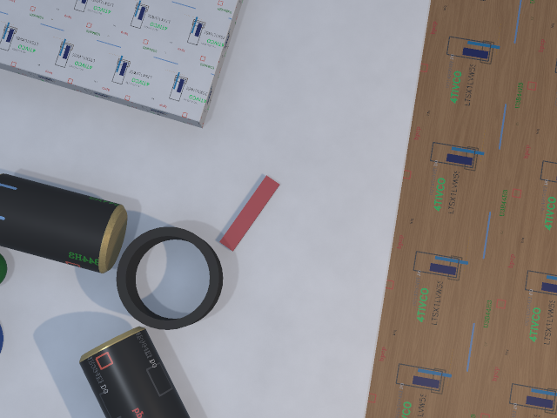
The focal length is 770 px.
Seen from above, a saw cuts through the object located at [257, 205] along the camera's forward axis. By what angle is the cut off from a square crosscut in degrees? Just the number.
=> 55
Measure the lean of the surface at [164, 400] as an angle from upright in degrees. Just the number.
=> 43
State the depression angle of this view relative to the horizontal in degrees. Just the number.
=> 84
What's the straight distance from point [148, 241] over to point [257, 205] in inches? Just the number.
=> 4.4
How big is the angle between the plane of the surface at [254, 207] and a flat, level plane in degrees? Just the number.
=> 0
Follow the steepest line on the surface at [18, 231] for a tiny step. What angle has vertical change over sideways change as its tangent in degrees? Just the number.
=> 28
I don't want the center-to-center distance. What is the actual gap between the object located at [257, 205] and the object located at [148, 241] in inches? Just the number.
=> 0.4
